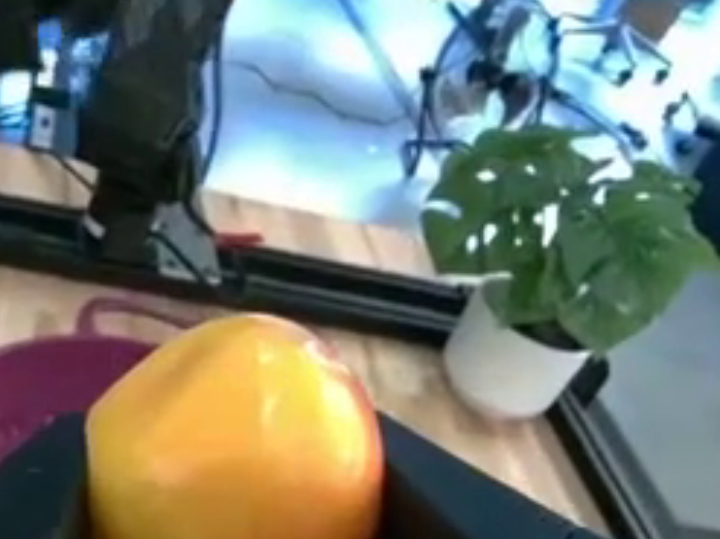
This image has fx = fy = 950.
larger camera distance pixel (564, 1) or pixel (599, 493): Pixel (564, 1).
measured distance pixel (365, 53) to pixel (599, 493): 132.7 in.
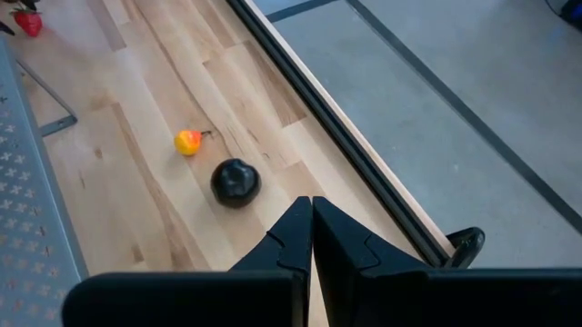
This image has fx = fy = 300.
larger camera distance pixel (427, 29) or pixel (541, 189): Pixel (427, 29).
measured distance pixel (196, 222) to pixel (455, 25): 82.7 in.
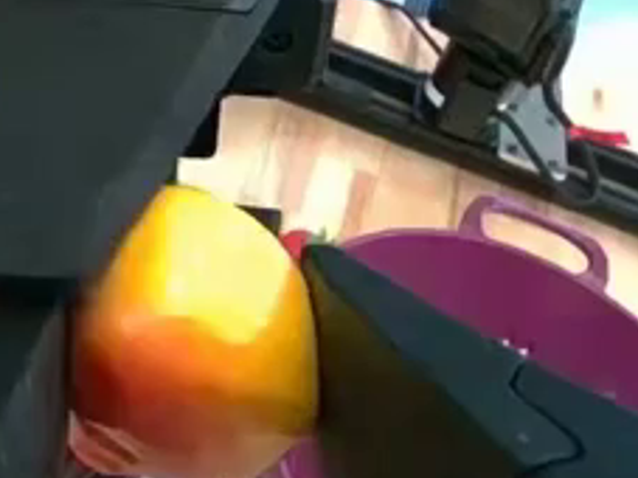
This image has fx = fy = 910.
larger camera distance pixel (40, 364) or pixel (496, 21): Pixel (496, 21).
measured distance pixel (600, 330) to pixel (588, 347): 0.3 in.
